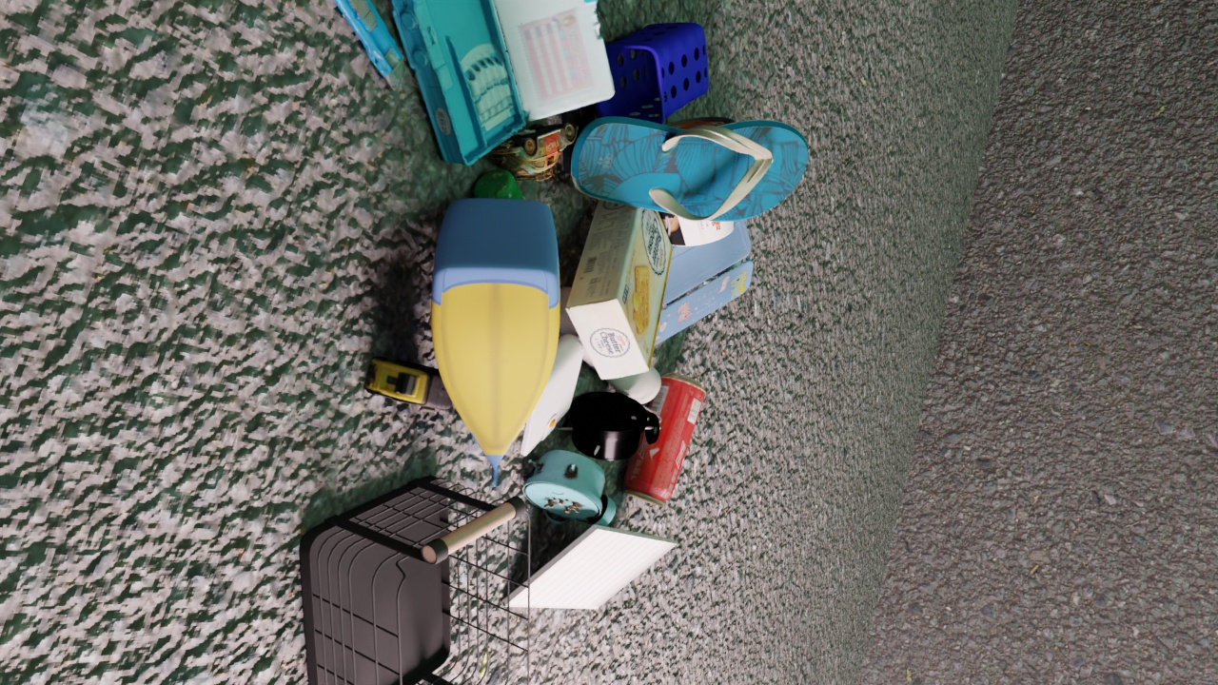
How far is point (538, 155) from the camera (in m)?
0.81
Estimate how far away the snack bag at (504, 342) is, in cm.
75.8
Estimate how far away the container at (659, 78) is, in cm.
95.4
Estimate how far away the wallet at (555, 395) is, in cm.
90.7
